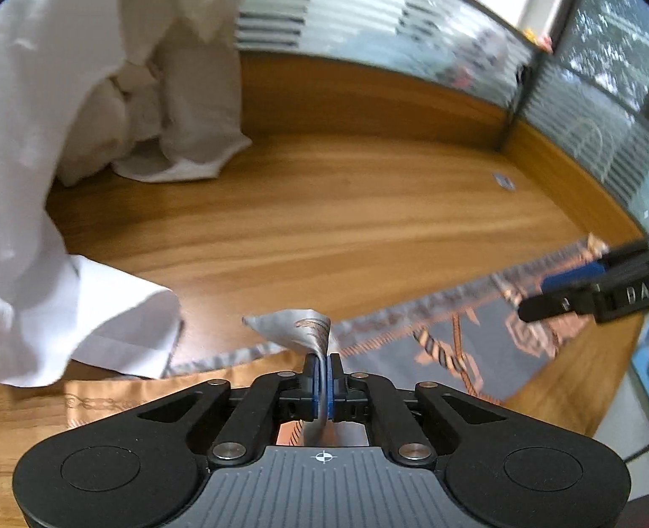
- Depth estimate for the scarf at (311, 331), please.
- 14.4cm
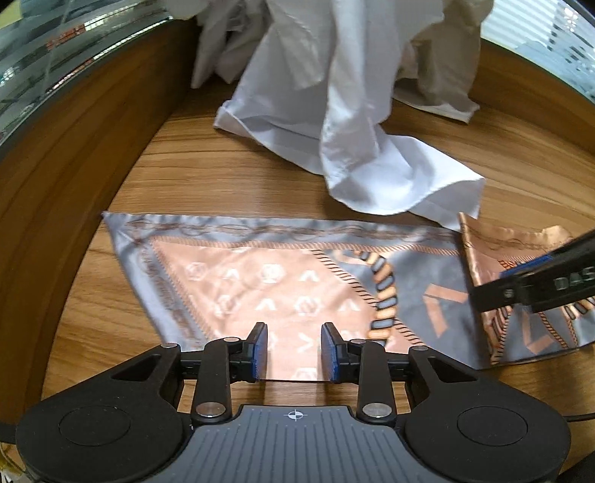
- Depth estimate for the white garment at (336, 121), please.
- 19.2cm
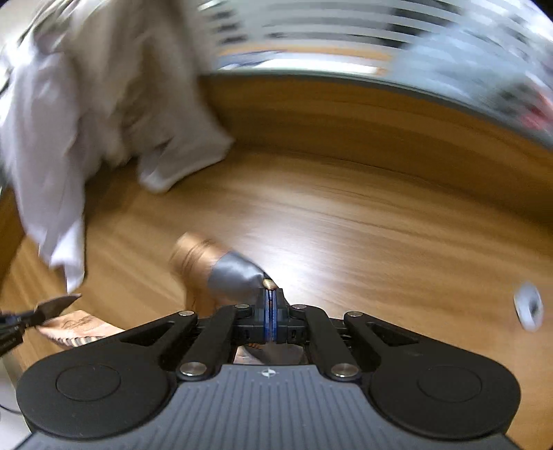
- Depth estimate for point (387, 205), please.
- 29.8cm
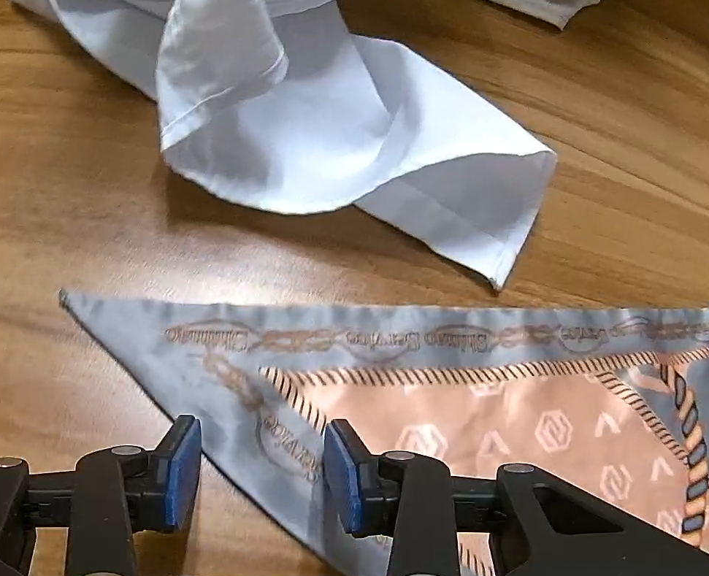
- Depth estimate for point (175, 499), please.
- 9.5cm
